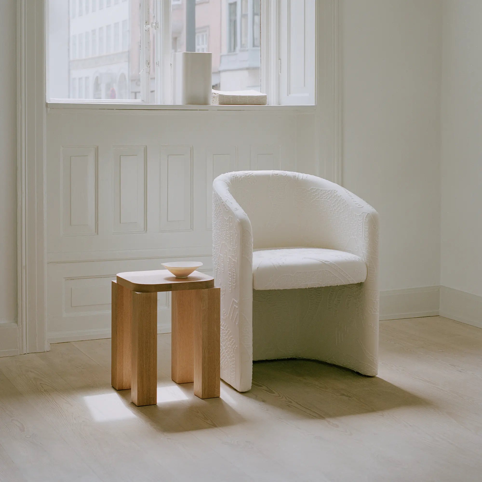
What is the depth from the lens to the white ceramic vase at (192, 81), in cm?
319.9
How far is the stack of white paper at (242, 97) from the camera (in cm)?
328.1
